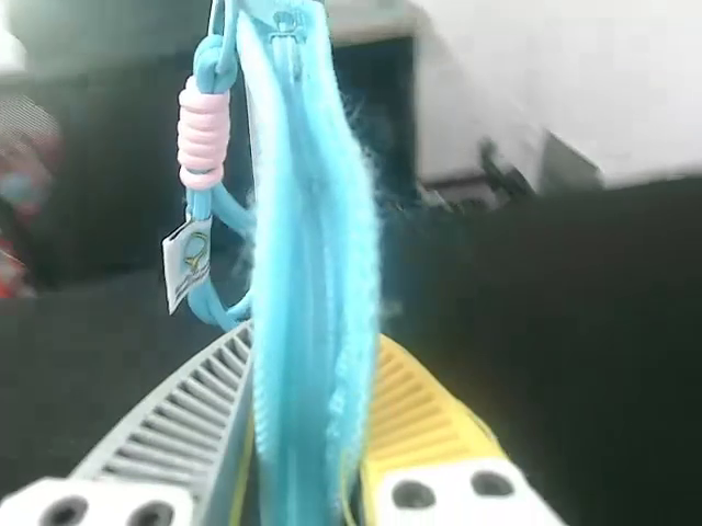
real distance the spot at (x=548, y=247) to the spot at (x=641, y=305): 77 mm
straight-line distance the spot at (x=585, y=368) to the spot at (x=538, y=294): 64 mm
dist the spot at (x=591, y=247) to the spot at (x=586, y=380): 115 mm
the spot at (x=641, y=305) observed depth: 351 mm
